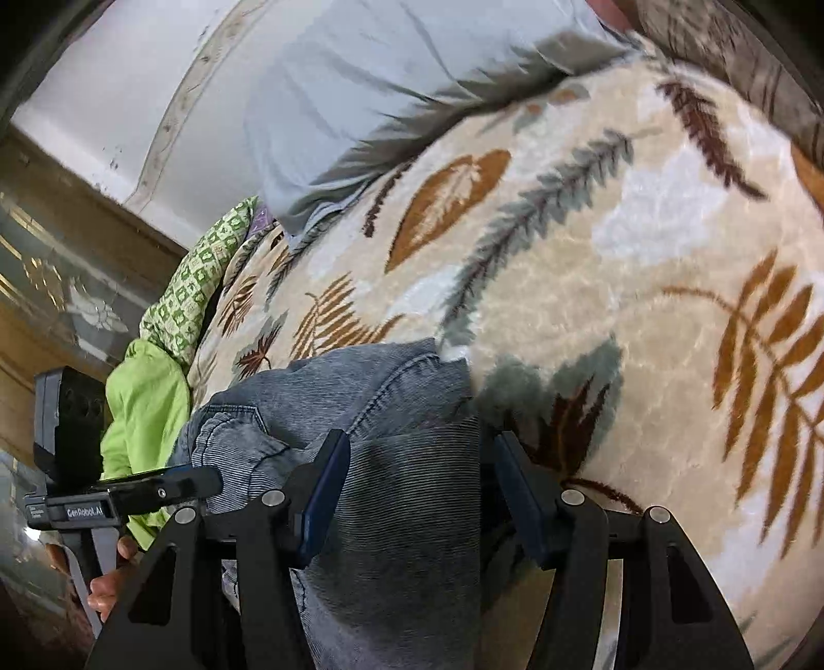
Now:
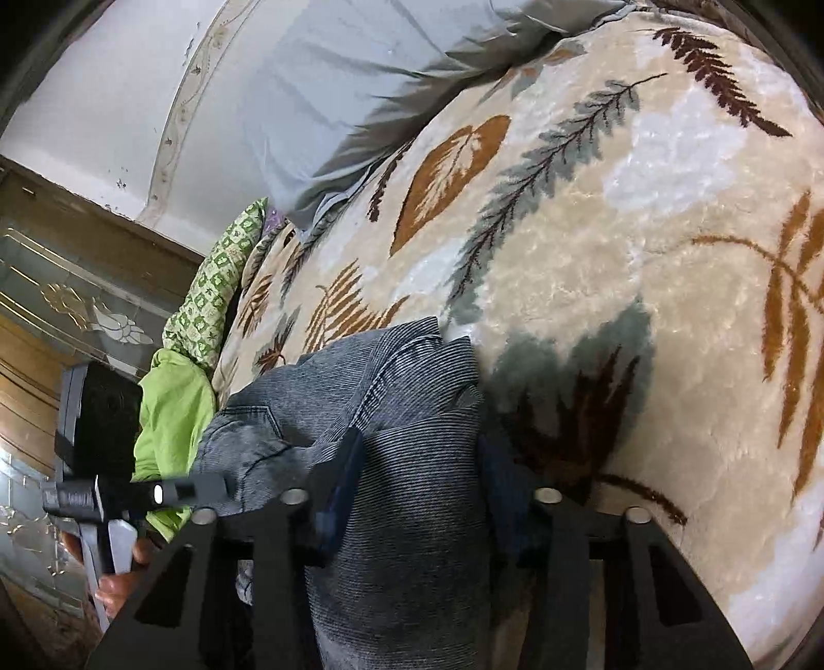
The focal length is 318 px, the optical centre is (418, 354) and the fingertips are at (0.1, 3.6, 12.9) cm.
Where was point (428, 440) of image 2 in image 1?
[435, 446]
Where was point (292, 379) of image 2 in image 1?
[285, 383]
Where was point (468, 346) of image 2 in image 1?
[466, 367]
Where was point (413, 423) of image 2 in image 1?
[420, 431]
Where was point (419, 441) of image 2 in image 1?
[427, 447]
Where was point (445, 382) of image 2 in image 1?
[448, 397]
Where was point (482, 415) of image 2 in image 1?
[480, 427]
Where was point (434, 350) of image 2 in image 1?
[436, 369]
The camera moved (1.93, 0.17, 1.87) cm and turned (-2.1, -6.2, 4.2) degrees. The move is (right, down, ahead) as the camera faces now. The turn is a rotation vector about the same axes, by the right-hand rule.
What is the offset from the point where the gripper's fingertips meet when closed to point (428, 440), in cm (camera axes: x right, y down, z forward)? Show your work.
In image 1: (435, 446)
Lens distortion: small
Without the rotation = (435, 446) rotated by (2.1, 6.2, -4.2) degrees = (476, 432)
Shift in x = 476 − 428 = 48 px
Pixels from centre = 476 − 418 = 58 px
Depth = (focal length × move right − pixels from centre × move ahead) ÷ shift = (318 × 1.93 − 58 × 1.87) ÷ 48 = (613.74 − 108.46) ÷ 48 = 505.28 ÷ 48 = 10.5 cm
Right of the camera = (x − centre x) × depth ÷ focal length = (428 − 418) × 10.5 ÷ 318 = 0.3 cm
Down from the camera = (y − centre y) × depth ÷ focal length = (440 − 354) × 10.5 ÷ 318 = 2.8 cm
From the fingertips = (right, down, depth) − fingertips = (0.3, 2.8, 10.5) − (0.1, 3.6, 12.9) = (0.2, -0.8, -2.4) cm
Between the fingers? maybe
